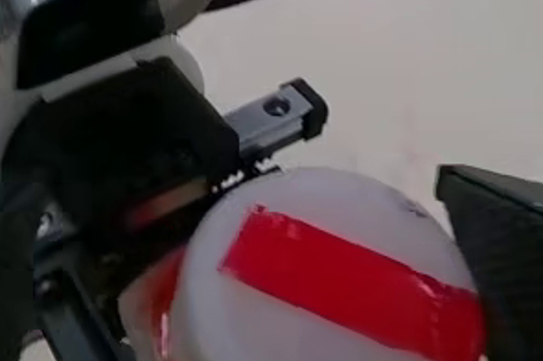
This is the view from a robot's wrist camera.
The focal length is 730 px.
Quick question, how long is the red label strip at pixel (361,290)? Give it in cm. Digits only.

3.3

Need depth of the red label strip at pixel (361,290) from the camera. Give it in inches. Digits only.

3.5

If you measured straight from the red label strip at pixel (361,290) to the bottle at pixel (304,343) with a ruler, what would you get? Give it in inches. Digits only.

0.4

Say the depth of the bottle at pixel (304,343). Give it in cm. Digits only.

8.7

